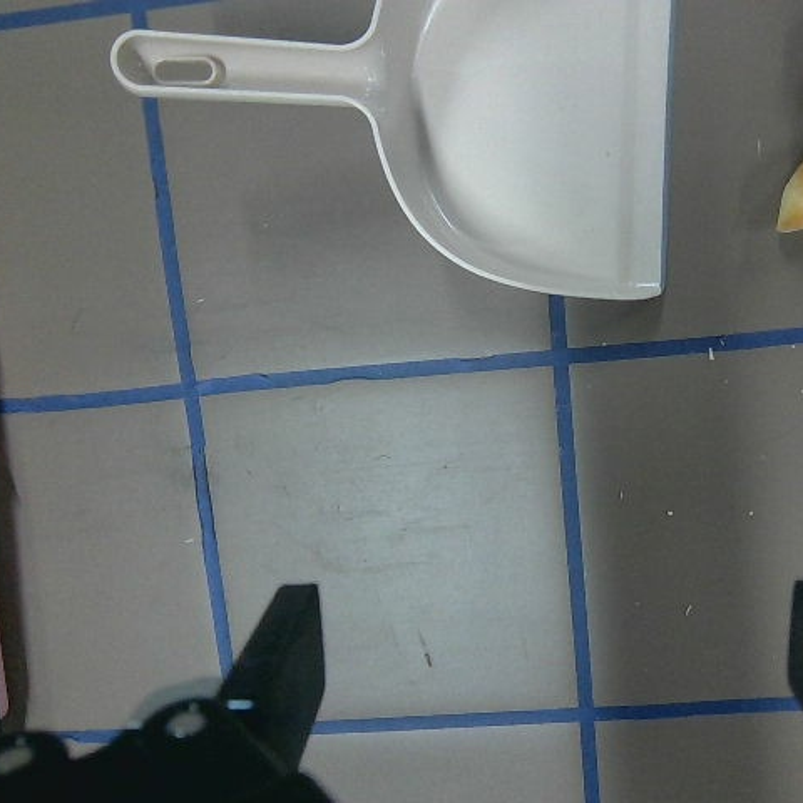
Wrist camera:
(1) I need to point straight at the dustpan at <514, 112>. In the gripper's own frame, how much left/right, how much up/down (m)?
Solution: left by 0.011, up by 0.142
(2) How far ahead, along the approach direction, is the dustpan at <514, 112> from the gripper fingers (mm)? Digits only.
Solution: 341
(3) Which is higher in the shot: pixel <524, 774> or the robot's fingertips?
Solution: the robot's fingertips
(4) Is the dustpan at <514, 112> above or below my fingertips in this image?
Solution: above
